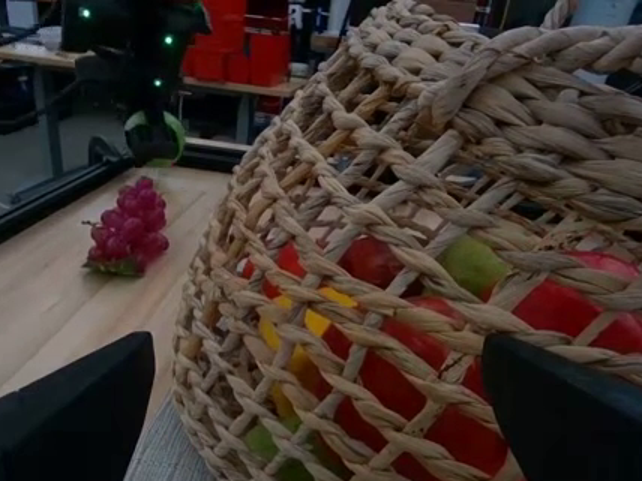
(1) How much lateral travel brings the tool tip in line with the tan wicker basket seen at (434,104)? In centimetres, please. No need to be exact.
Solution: Right: 3 centimetres.
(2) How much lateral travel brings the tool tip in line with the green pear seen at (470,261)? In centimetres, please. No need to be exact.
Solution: Right: 5 centimetres.
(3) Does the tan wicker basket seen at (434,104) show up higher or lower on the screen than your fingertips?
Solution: Higher.
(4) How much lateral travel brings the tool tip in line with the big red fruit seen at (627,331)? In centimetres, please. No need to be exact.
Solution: Right: 8 centimetres.
